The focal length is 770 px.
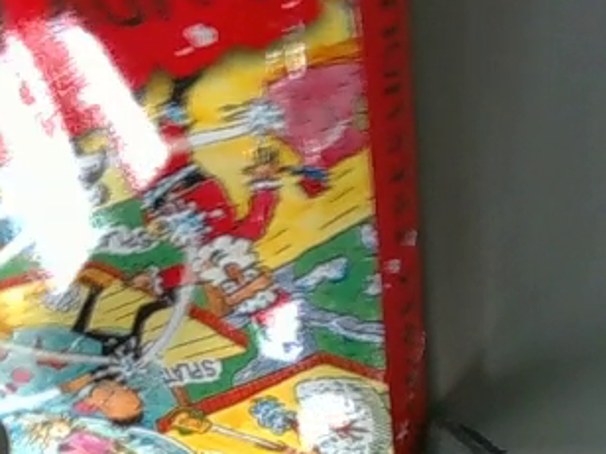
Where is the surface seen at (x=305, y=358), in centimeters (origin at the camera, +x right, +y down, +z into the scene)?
(0.0, 2.1, 12.2)

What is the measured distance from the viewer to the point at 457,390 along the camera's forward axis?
14.1 centimetres

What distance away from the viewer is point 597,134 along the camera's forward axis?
0.112 meters

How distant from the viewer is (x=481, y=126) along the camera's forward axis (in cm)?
11.7

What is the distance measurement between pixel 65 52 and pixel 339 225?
4.7 cm

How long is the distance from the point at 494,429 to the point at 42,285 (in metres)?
0.086

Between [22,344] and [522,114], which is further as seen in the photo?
[22,344]

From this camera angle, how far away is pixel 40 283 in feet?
0.433

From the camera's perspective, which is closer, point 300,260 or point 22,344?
point 300,260

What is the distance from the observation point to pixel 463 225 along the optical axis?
125 mm

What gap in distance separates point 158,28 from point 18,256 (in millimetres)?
49

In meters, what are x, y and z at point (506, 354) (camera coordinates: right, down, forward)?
(0.035, 0.022, 0.133)

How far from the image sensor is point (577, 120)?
4.41 inches

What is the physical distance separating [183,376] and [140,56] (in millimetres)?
54

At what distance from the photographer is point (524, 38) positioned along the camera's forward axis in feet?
0.360

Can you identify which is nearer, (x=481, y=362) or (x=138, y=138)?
(x=138, y=138)

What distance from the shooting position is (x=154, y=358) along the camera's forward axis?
132mm

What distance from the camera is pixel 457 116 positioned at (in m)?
0.118

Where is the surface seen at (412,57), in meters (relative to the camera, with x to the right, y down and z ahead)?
(0.015, -0.024, 0.116)

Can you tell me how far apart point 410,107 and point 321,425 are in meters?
0.053

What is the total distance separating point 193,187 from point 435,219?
39 mm
